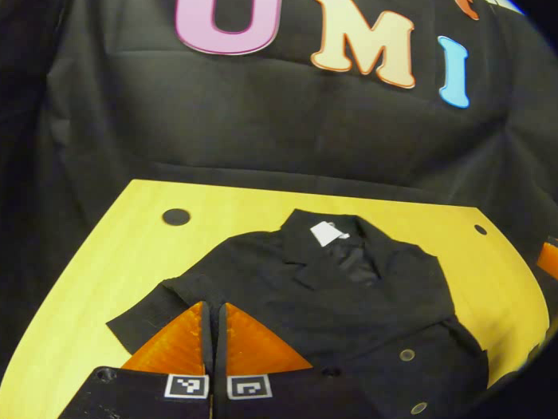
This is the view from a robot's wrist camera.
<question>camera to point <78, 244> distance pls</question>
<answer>roughly 25.2 inches</answer>
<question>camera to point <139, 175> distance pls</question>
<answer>roughly 26.9 inches</answer>
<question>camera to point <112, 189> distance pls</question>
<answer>roughly 27.2 inches</answer>
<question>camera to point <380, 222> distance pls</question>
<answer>roughly 20.5 inches</answer>
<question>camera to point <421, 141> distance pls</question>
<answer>roughly 28.9 inches</answer>
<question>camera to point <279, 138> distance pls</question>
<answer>roughly 26.7 inches</answer>
